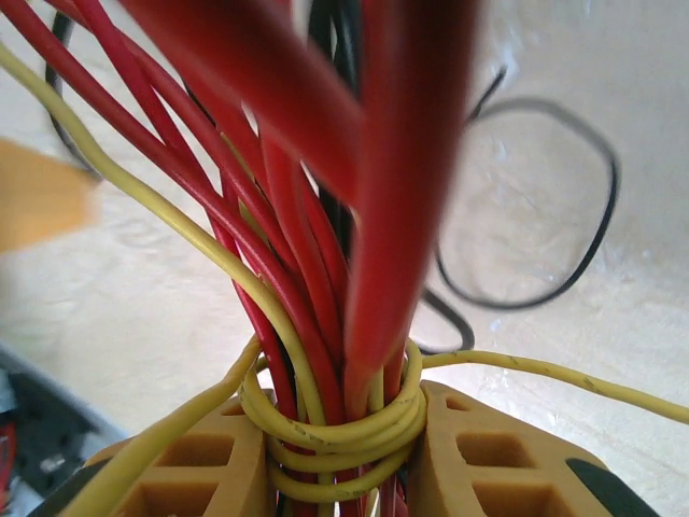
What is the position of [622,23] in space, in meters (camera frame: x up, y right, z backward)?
(0.109, 0.132, -0.198)

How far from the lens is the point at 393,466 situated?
0.076m

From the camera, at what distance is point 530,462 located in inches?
2.51

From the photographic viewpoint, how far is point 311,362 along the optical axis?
75mm

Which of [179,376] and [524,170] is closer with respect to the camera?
[524,170]

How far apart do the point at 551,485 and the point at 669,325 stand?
0.179 metres

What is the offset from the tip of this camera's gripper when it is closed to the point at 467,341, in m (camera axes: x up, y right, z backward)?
(-0.011, 0.065, -0.128)

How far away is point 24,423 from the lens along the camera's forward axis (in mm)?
328

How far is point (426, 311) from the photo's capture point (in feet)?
0.751

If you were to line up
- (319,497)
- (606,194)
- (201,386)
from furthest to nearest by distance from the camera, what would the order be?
(201,386)
(606,194)
(319,497)

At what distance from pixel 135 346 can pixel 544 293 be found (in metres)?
0.267

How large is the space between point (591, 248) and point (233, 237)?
0.188 metres

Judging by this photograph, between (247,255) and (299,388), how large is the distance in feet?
0.084

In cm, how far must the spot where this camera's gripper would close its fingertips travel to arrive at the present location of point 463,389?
14.7

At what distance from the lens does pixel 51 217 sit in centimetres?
12.0

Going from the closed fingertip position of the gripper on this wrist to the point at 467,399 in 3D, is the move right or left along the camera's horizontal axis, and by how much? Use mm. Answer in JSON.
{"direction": "right", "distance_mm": 24}

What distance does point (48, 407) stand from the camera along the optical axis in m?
0.320

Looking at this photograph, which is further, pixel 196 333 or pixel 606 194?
pixel 196 333

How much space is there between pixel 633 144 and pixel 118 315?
331 millimetres

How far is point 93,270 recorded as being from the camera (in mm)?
315

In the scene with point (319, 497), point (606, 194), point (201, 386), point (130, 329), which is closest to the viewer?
point (319, 497)

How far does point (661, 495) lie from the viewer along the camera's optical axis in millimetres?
191

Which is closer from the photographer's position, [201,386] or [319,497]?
[319,497]

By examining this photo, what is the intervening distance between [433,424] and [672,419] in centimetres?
18.1

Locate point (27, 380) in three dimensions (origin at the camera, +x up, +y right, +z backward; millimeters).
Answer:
(-100, -251, -335)

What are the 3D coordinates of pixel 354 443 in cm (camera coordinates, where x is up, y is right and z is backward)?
(-3.1, 0.2, -7.0)

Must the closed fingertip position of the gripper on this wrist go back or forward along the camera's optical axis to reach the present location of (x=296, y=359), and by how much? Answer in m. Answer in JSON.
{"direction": "back", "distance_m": 0.020}
